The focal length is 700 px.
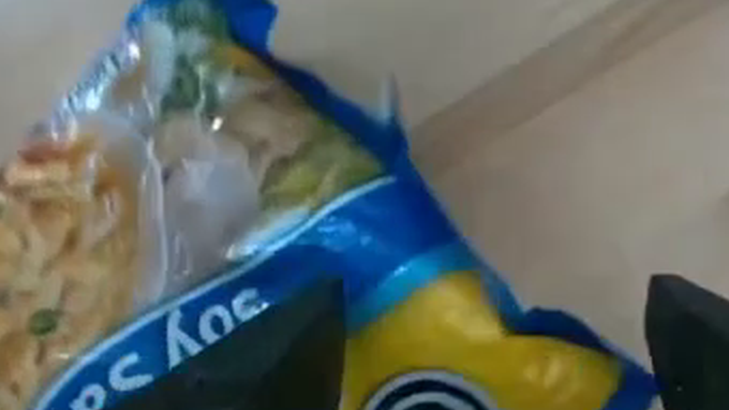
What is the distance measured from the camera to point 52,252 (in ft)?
0.392

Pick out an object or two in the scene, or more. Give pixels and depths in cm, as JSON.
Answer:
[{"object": "blue-and-yellow soy sauce packet", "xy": [412, 331], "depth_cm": 10.3}]

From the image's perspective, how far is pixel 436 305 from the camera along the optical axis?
102 mm

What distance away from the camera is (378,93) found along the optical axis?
0.476 feet

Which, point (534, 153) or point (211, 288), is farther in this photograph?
point (534, 153)

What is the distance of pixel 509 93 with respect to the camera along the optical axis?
13.9 centimetres

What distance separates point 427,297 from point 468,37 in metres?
0.064

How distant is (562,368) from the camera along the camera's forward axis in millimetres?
99

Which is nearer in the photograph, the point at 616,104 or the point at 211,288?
the point at 211,288

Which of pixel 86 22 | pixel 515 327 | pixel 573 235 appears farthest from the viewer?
pixel 86 22

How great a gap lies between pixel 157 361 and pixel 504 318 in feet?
0.176

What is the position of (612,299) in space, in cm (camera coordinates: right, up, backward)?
(4.8, -1.8, -13.2)

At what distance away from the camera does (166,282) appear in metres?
0.113

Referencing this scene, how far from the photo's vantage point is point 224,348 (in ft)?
0.265

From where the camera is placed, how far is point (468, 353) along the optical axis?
0.101 meters

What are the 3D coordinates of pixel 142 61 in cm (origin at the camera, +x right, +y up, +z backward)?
(-3.7, 2.4, -11.9)

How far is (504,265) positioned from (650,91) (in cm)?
4.5

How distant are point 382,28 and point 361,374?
2.95 inches
